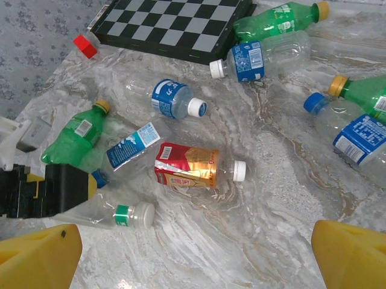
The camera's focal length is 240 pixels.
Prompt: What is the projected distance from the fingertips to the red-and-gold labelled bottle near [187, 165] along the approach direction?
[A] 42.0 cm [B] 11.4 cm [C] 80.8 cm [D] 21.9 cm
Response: [D] 21.9 cm

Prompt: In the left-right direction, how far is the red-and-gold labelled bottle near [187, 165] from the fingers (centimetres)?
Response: Left: 0.9 cm.

